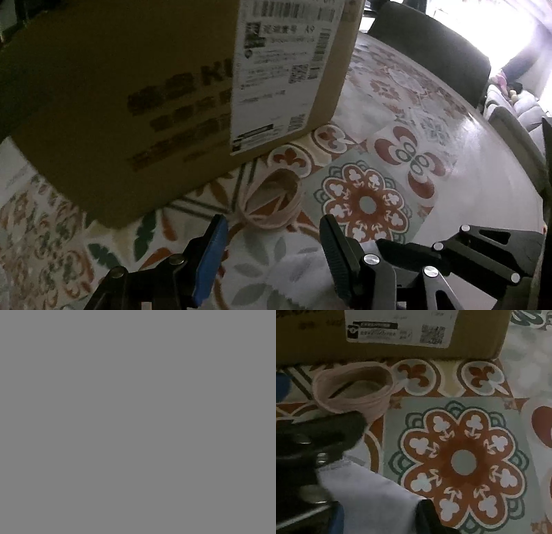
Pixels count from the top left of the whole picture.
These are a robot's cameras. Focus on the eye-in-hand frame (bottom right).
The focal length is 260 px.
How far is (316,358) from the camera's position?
0.187 m

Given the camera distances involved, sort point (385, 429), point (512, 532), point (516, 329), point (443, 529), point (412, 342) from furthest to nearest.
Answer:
point (516, 329), point (412, 342), point (385, 429), point (512, 532), point (443, 529)

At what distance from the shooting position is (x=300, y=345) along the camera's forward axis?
0.174 m

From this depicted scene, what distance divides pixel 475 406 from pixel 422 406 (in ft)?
0.119

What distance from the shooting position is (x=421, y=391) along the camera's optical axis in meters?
0.178

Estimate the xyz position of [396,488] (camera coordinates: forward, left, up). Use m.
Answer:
(0.120, 0.008, -0.032)

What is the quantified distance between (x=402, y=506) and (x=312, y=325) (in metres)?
0.133

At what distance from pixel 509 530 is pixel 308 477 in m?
0.105

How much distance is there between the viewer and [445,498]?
0.436 ft

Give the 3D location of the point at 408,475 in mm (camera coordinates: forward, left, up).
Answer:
(140, 3, -29)

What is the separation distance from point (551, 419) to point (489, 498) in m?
0.081

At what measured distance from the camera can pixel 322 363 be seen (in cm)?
19.3

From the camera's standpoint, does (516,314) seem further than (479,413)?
Yes

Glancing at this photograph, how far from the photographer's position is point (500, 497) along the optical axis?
0.133 metres

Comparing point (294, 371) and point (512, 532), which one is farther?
point (294, 371)

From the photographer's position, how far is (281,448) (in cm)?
7.1

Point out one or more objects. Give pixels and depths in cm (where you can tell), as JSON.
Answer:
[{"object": "band", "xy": [352, 392]}, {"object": "tiled mat", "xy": [463, 462], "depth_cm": 14.6}, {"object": "white cloth", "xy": [375, 528], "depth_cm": 11.2}]

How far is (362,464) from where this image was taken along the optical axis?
0.469 feet
